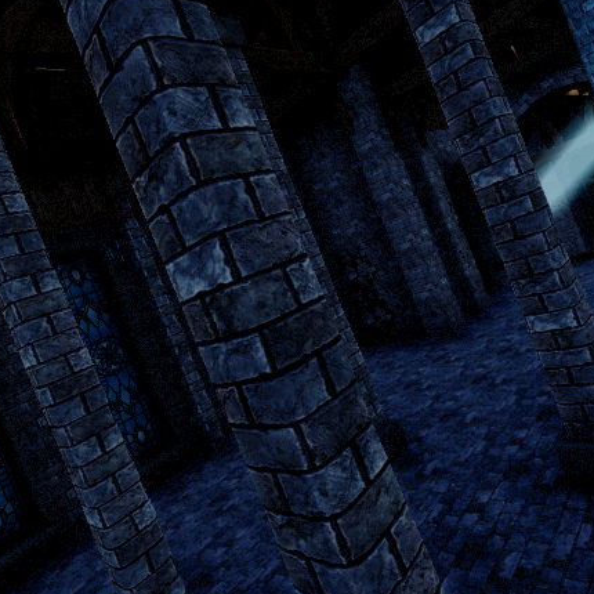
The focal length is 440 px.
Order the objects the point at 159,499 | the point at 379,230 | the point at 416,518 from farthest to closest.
1. the point at 379,230
2. the point at 159,499
3. the point at 416,518

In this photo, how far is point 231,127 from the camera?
186 centimetres

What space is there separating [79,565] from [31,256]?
5.95m

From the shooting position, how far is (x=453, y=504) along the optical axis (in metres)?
5.55

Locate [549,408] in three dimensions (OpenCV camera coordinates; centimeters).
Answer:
(369, 165, 705)

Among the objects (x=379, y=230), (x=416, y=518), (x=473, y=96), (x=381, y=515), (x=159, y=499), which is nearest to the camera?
(x=381, y=515)

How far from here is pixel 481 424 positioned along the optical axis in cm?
724

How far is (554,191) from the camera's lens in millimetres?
23617

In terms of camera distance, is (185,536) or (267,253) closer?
(267,253)

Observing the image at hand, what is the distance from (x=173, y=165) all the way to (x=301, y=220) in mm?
5241

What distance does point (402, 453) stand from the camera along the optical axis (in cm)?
717

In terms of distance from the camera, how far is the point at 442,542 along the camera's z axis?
4986mm

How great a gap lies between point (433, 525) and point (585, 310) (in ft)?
9.43

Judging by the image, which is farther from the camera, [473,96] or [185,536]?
[185,536]

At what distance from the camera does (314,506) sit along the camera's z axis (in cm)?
182

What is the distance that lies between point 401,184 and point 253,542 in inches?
384

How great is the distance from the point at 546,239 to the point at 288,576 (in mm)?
4665

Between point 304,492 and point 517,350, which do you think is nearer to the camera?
point 304,492

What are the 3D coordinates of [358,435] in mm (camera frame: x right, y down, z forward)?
(257, 605, 1976)

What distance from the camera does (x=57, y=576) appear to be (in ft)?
22.9

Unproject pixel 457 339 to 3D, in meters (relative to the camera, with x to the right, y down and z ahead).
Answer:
(4.15, 1.10, 12.19)

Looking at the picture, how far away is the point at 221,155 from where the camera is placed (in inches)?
70.3

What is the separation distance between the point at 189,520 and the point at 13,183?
6.02m
